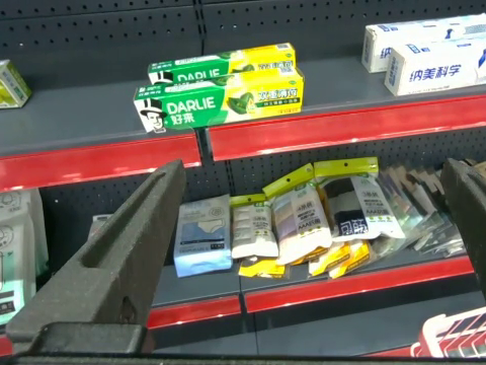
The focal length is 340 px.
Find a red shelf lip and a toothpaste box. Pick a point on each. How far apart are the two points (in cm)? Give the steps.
Red shelf lip: at (304, 132), depth ≈ 40.1 cm
Toothpaste box: at (457, 64), depth ≈ 41.1 cm
Offset in the image plane ≈ 20.8 cm
Depth offset = 41.1 − 40.1 = 1.0 cm
Distance = √(offset in the image plane² + depth offset²) = √(20.8² + 1.0²) = 20.8 cm
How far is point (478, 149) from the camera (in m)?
0.91
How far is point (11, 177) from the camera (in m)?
0.38
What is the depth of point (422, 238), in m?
0.73
